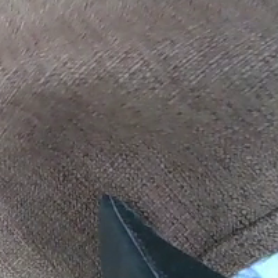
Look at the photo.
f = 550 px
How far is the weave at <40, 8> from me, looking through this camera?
about 14.6cm
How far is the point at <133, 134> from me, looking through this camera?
about 14.6cm
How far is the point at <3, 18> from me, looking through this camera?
about 14.9cm
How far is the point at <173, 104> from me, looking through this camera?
about 14.2cm
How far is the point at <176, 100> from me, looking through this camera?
about 14.2cm
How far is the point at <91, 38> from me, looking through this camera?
about 14.4cm
